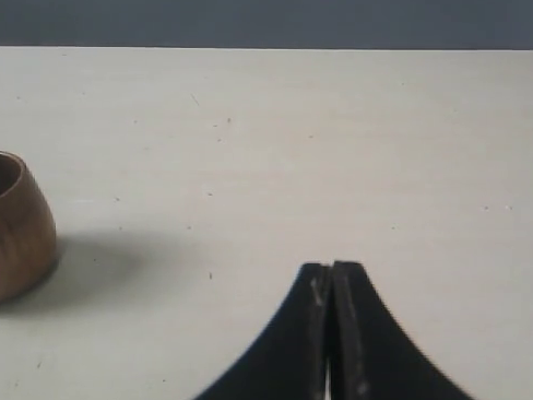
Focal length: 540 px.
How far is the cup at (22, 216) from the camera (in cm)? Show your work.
Actual size ≈ 8.1 cm
Opposite edges: (22, 160), (22, 293)
Size in the image = 293 − 160 = 133 px
Distance from the camera = focal length × actual size ÷ size in the image = 540 × 8.1 ÷ 133 = 32.9 cm
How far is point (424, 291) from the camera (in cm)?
34.9
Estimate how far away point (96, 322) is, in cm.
32.0
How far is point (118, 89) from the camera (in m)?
0.554
